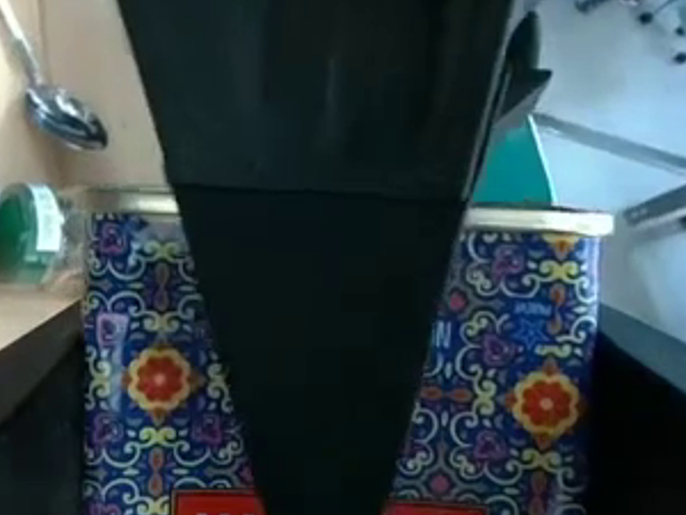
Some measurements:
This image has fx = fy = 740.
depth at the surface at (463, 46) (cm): 6.9
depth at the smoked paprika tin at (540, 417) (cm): 8.7
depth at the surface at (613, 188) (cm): 321.1
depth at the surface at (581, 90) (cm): 328.8
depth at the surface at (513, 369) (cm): 8.6
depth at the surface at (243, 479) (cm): 8.5
